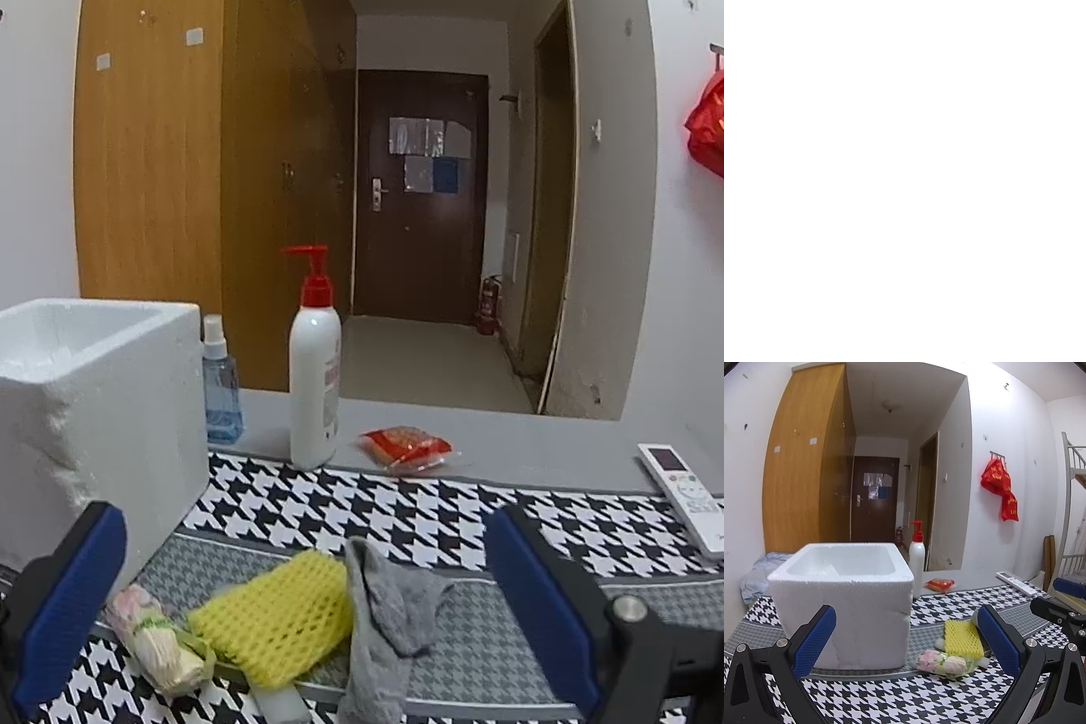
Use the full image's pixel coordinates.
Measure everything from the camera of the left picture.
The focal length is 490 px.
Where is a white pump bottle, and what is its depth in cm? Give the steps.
Pixel: (316, 380)
Edges: (288, 357), (341, 356)
Apparent size = √((341 − 288)² + (357 − 356)²) = 53 px
True size ≈ 4.6 cm
Depth = focal length × true size / apparent size = 490 × 4.6 / 53 = 42.5 cm
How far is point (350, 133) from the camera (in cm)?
334.5
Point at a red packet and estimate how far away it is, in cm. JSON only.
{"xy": [408, 448], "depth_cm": 43.5}
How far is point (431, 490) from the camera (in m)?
0.407
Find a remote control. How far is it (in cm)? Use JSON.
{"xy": [694, 500], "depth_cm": 32.5}
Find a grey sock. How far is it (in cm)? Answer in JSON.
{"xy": [392, 627], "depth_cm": 23.4}
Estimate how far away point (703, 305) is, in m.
1.023
